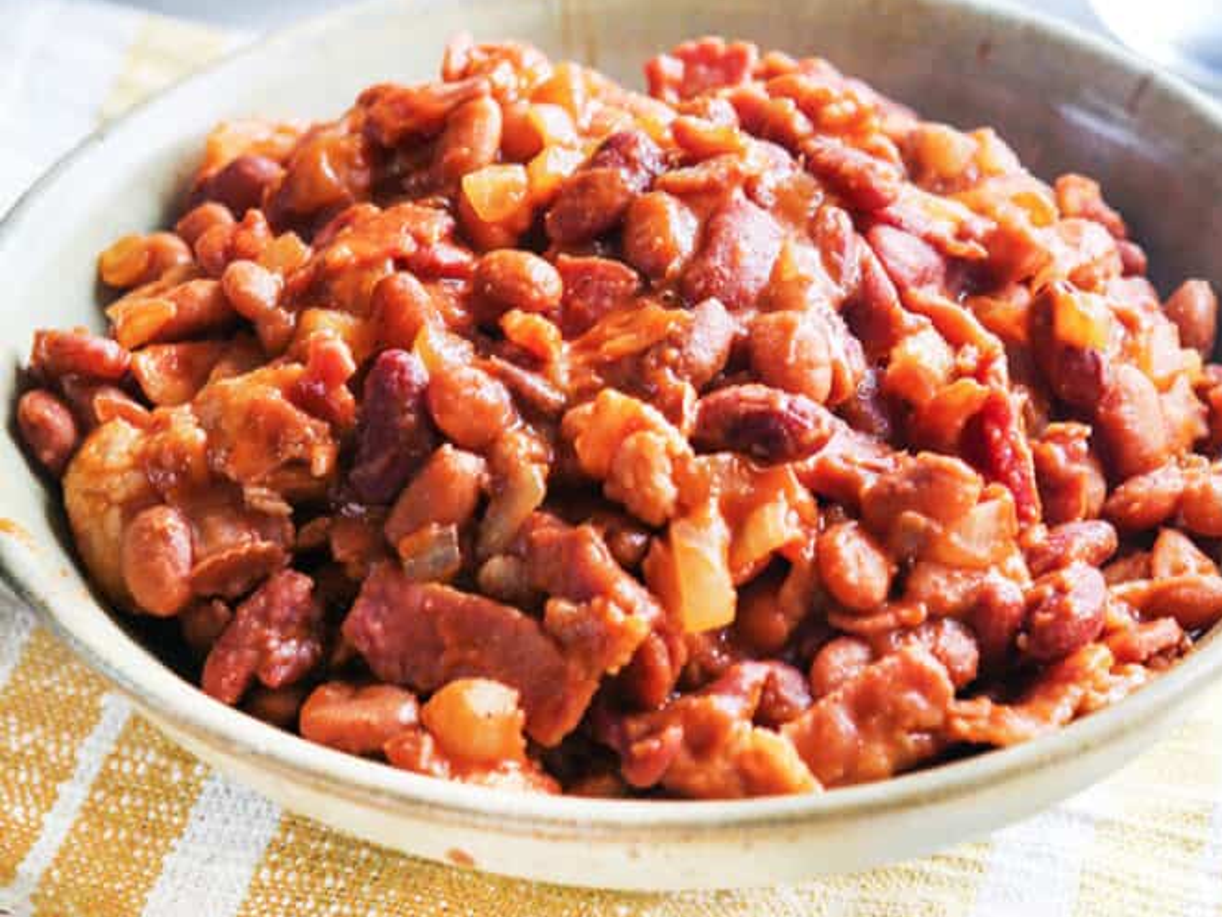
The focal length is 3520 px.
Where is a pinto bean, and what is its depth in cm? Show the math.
Location: (762, 422)
Opposite edges: (696, 415), (834, 429)
Size in the image = √((834 − 696)² + (429 − 415)²) = 139 px
Real size ≈ 1.5 cm
Depth = focal length × real size / size in the image = 3520 × 1.5 / 139 = 38.0 cm
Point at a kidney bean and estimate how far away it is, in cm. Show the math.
Location: (391, 427)
Opposite edges: (378, 503), (405, 350)
Size in the image = √((405 − 378)² + (503 − 350)²) = 155 px
Real size ≈ 1.7 cm
Depth = focal length × real size / size in the image = 3520 × 1.7 / 155 = 38.6 cm
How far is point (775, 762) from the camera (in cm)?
35.5
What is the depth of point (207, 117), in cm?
44.3
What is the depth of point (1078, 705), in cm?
36.1
